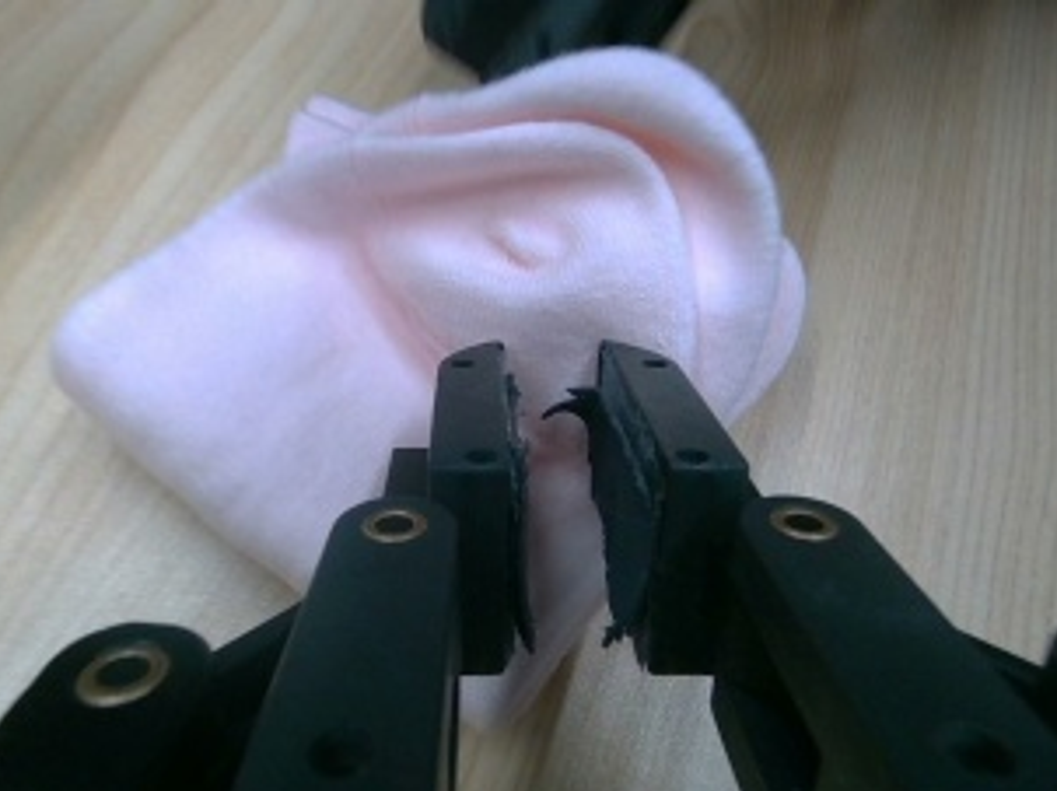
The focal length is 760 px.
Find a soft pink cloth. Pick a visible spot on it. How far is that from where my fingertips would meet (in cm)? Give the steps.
Where the fingertips would meet: pixel (566, 463), depth ≈ 11.2 cm
Soft pink cloth: pixel (540, 215), depth ≈ 9.6 cm
Ahead = object depth - fingertip depth = 9.6 - 11.2 = -1.6 cm
Right of the fingertips ≈ -0.5 cm
Down from the fingertips ≈ -3.2 cm
Distance = sqrt(ahead^2 + right^2 + down^2) = sqrt((-1.6)^2 + (-0.5)^2 + (-3.2)^2) = 3.6 cm
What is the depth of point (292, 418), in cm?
9.9
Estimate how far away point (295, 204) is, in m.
0.102
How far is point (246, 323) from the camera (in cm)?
10.1
